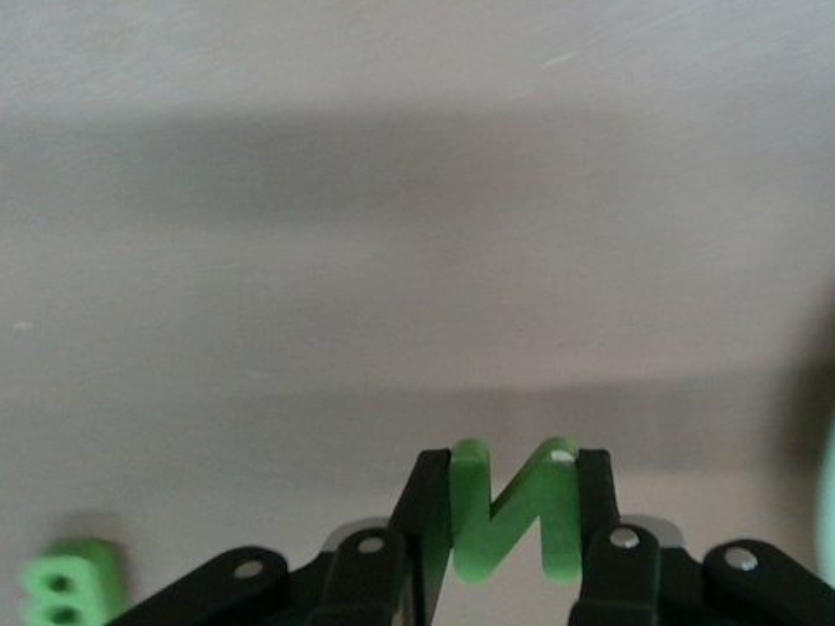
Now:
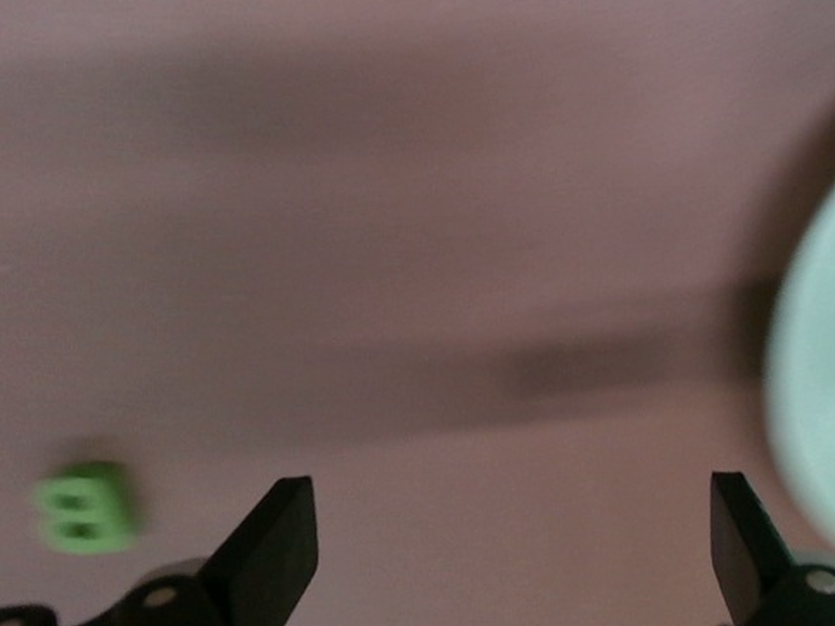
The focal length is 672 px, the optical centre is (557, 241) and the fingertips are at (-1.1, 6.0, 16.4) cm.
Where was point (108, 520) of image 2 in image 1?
[92, 606]
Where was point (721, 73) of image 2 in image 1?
[785, 180]
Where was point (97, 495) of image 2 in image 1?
[86, 577]
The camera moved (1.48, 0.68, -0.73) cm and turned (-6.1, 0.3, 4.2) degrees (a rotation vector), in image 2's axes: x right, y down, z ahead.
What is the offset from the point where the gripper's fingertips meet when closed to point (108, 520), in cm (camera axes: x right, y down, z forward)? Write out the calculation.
In image 1: (92, 606)
Lens distortion: small
Corrected for the turn = (92, 606) rotated by (6.1, -0.3, -4.2) degrees = (135, 550)
Disparity in y = 550 - 520 = 30 px
Pixels from centre = 550 - 241 = 309 px
Depth = (focal length · move down - pixels from centre · move ahead) / disparity = (672 · 0.68 - 309 · (-0.73)) / 30 = (456.96 - (-225.57)) / 30 = 682.53 / 30 = 22.8 cm
Right of the camera ≈ -15.4 cm
Down from the camera ≈ 9.6 cm
Offset = (right, down, depth) - fingertips = (-15.4, 9.6, 22.8) - (-1.1, 6.0, 16.4) = (-14.3, 3.6, 6.4) cm
Would closing now pinch that exact spot? no
